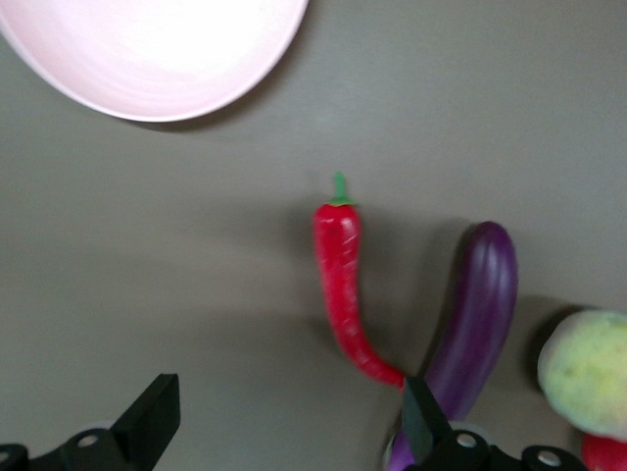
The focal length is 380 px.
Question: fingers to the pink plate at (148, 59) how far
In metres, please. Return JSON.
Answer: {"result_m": 0.221}

